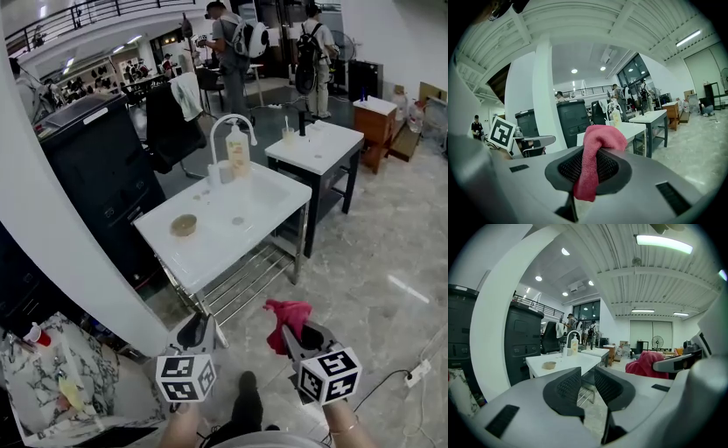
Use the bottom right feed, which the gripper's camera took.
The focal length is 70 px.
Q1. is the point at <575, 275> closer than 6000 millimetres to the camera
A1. yes

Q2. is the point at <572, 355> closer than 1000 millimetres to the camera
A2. yes

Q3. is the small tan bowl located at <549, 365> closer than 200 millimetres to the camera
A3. no

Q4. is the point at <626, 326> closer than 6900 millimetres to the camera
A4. yes

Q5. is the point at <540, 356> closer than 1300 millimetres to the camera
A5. yes

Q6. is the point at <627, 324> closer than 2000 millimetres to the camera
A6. no

